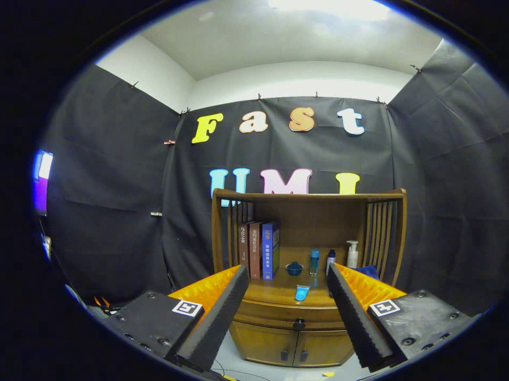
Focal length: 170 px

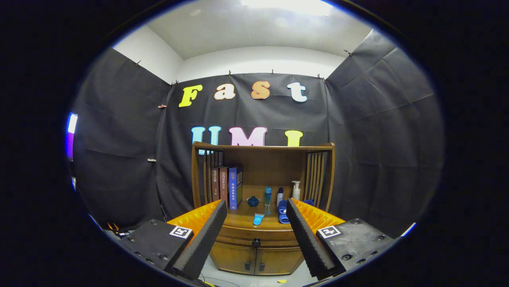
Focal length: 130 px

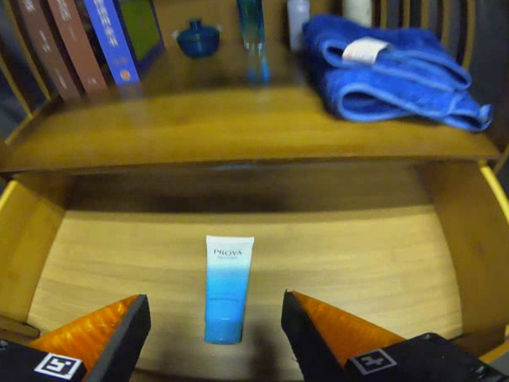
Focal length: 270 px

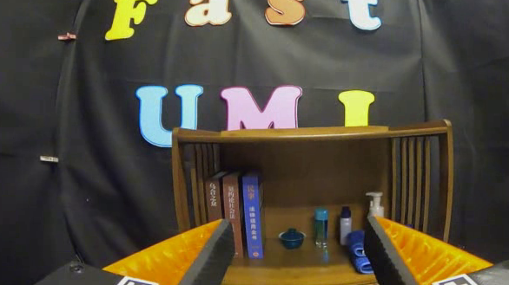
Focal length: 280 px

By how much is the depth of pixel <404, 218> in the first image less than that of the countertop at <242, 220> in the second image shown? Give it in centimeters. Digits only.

18.2

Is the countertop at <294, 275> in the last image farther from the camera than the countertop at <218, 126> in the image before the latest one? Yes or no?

yes

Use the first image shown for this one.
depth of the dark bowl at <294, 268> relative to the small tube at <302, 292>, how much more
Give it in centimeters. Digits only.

18.1

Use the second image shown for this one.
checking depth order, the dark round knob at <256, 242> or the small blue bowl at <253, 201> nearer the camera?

dark round knob

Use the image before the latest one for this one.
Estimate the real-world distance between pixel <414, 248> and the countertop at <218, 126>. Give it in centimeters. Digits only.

25.1

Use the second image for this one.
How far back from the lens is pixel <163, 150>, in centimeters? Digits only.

119.5

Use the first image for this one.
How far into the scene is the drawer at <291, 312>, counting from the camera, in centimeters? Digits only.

38.4

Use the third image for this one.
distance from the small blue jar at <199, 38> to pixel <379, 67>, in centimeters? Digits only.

25.3

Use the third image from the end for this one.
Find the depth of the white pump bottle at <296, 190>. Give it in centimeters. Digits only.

66.9

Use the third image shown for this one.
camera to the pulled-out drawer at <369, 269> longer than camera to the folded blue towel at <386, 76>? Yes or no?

yes

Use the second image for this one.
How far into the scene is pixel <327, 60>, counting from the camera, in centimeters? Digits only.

139.9

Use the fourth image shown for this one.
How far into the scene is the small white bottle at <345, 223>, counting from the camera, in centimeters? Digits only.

73.8

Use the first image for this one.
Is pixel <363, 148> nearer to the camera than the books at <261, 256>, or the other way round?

books at <261, 256>

